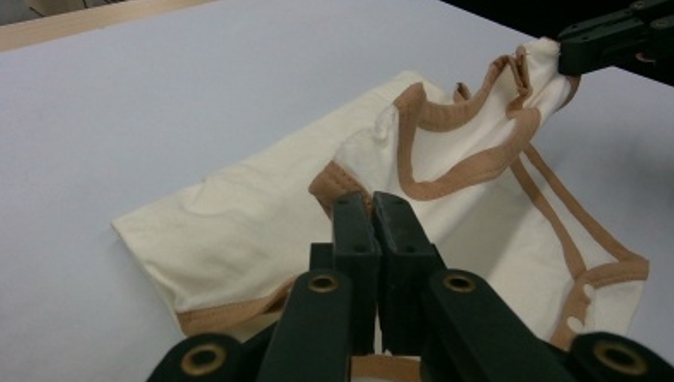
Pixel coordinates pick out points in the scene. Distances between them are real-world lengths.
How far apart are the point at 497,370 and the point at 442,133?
0.173 metres

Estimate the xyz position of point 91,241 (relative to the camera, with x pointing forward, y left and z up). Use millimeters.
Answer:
(195, 130, -27)

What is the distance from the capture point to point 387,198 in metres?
0.109

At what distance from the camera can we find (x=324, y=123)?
29.4 cm

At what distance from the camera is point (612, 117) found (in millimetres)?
373

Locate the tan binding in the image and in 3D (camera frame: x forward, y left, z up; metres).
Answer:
(437,184), at (0.198, -0.053, 0.003)

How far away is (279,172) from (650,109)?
409 millimetres

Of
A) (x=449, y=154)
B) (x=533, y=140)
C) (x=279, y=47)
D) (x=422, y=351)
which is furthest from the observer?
(x=279, y=47)

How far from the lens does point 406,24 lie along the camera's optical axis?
0.458 meters

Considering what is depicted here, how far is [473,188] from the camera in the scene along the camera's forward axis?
19.6 centimetres

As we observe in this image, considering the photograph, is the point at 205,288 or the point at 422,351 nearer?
the point at 422,351

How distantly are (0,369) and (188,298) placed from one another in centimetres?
7.4

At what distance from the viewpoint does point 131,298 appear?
0.579 ft

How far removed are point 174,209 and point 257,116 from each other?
0.344 feet

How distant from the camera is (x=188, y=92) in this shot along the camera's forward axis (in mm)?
299

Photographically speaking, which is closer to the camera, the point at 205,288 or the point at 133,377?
the point at 133,377

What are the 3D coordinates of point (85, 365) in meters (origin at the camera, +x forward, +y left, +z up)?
(0.154, 0.107, -0.074)

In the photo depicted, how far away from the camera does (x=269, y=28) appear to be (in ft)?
1.316
